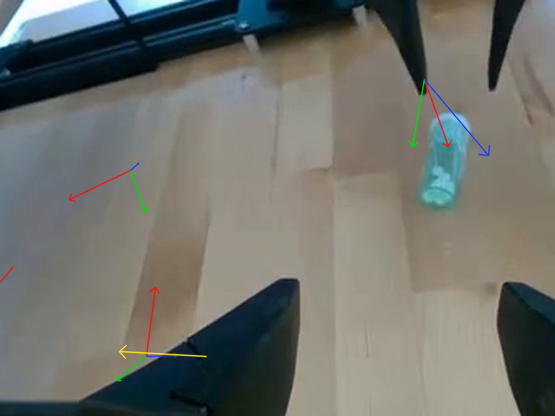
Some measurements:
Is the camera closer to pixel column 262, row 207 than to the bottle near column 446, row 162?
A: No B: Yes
A: No
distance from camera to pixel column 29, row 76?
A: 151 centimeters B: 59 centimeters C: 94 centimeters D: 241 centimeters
B: 59 centimeters
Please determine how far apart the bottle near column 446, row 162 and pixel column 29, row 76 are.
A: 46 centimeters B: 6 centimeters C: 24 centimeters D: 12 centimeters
A: 46 centimeters
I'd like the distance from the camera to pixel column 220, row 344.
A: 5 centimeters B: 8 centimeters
B: 8 centimeters
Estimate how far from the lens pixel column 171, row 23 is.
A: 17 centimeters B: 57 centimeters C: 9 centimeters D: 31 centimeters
B: 57 centimeters
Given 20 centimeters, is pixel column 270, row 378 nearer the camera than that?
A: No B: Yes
B: Yes
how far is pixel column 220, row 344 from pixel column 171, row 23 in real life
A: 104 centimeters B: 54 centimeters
B: 54 centimeters
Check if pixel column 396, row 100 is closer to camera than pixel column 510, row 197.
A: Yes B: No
B: No
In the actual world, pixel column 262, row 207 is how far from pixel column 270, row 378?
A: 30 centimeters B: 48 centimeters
A: 30 centimeters
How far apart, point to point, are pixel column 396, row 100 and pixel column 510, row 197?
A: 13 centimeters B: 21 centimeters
A: 13 centimeters
